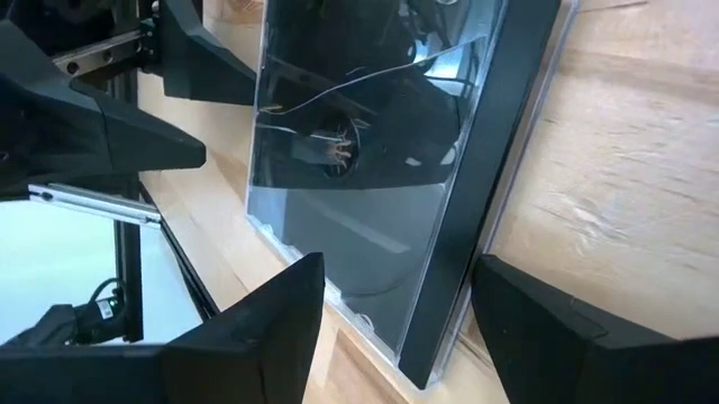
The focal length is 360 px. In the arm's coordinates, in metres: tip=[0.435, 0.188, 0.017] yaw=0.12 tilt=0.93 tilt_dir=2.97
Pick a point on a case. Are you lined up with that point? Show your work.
Case: pixel (402, 80)
Going straight down, the gripper lands at: (439, 254)
Offset right in the picture ≈ -0.019 m
Offset up in the picture ≈ 0.059 m
Picture right, in the arm's axes = (cos(yaw), sin(yaw)) = (cos(0.12), sin(0.12)) = (0.993, 0.120)
Picture up, in the arm's axes = (-sin(yaw), cos(yaw)) = (-0.120, 0.993)
Move = offset right * picture right + offset up * picture up = -0.019 * (0.993, 0.120) + 0.059 * (-0.120, 0.993) = (-0.026, 0.056) m
Target = tip + move = (0.435, 0.188) + (-0.026, 0.056) = (0.409, 0.244) m
Length of the move = sqrt((-0.026)^2 + 0.056^2) = 0.062 m
Lined up (within 0.02 m)? 0.062 >= 0.02, so no
